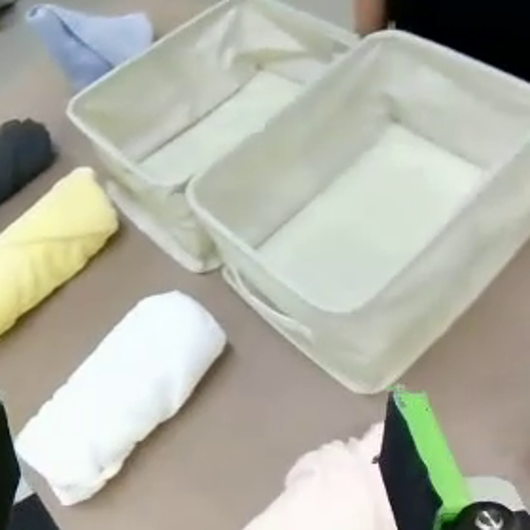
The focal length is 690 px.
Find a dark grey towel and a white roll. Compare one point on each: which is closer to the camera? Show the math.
Dark grey towel: at (8, 159), depth: about 88.2 cm
White roll: at (142, 371), depth: about 58.8 cm
Comparison: 58.8 < 88.2
Closer: white roll
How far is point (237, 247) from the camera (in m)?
0.563
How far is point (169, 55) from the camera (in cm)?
81.7
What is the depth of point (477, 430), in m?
0.521
